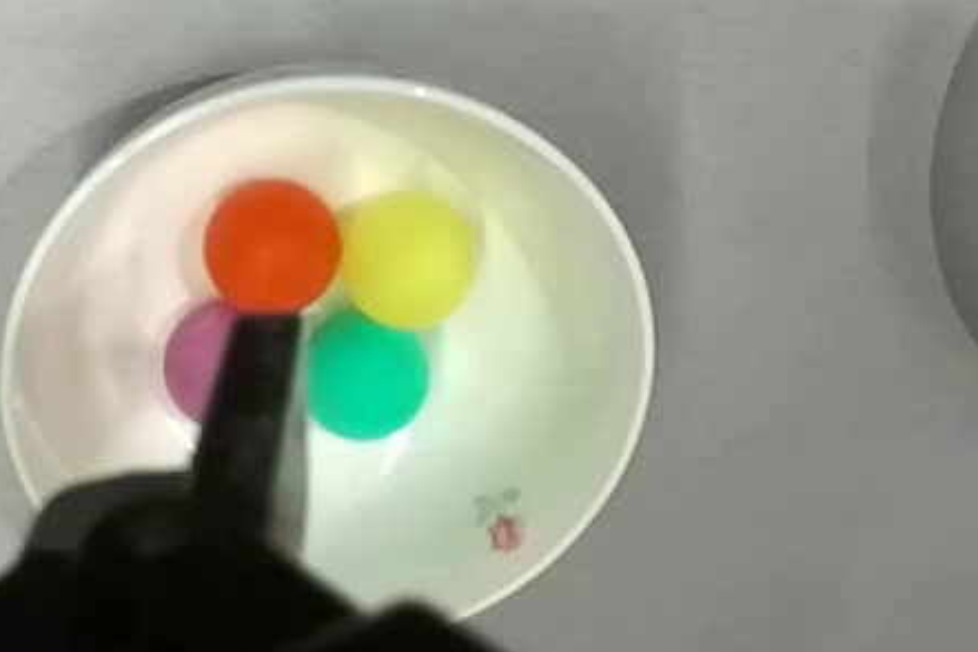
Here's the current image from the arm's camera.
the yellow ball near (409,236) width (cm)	3.8
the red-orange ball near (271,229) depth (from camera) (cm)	45.6
